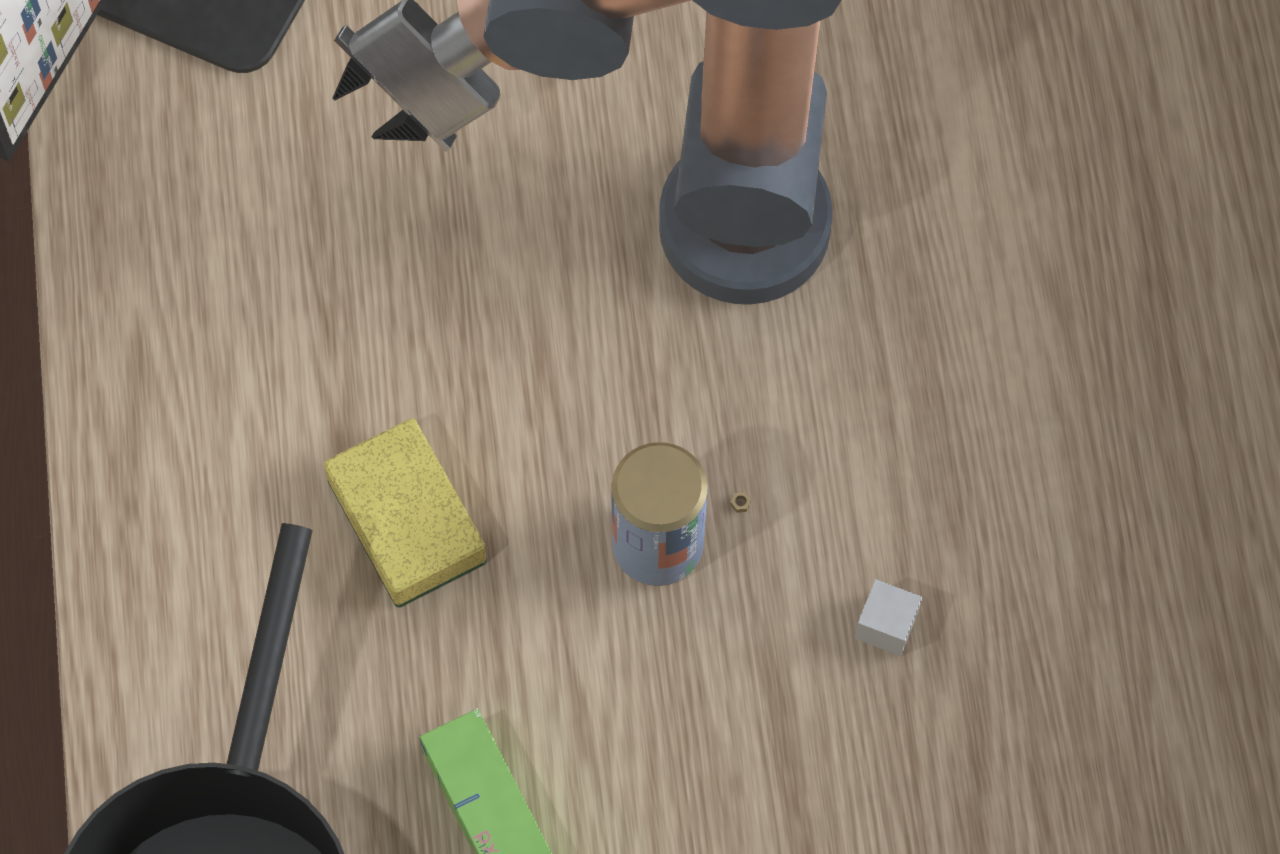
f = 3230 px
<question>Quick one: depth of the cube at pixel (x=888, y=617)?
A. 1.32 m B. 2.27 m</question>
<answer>B</answer>
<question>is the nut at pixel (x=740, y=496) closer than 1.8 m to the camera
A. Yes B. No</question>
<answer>B</answer>
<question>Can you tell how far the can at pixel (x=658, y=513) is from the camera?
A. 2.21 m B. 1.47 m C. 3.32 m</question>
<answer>A</answer>
